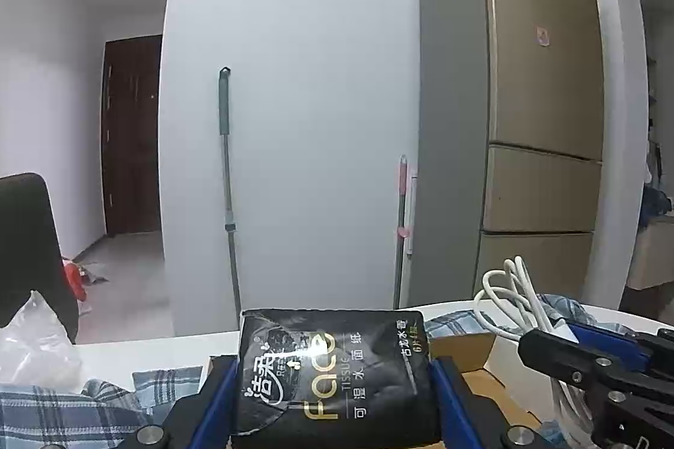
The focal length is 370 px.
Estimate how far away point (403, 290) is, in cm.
152.5
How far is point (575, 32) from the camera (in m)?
0.83
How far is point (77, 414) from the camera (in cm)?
17.8
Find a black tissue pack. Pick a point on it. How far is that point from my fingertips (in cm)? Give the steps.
Where the fingertips would meet: at (335, 362), depth ≈ 13.1 cm
Black tissue pack: at (328, 382), depth ≈ 10.6 cm
Forward = object depth - fingertip depth = 10.6 - 13.1 = -2.5 cm
Right of the fingertips ≈ -0.2 cm
Down from the fingertips ≈ 0.0 cm
Straight-line distance = √(forward² + right² + down²) = √((-2.5)² + (-0.2)² + 0.0²) = 2.5 cm
